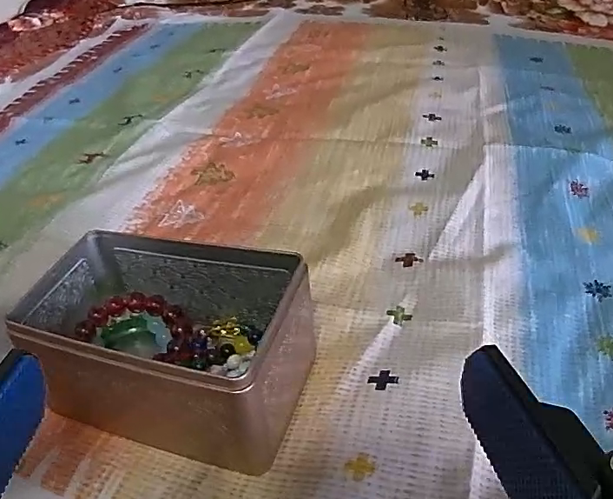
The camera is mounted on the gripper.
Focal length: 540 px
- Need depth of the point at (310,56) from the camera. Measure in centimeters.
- Approx. 71.7 cm
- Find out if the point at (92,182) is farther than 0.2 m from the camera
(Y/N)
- Y
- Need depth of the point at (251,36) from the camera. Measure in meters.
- Approx. 0.802 m
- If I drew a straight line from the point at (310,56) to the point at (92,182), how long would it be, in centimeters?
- Approx. 38.0 cm
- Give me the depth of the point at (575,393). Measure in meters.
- Approx. 0.271 m
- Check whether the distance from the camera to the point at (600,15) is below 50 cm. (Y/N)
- N
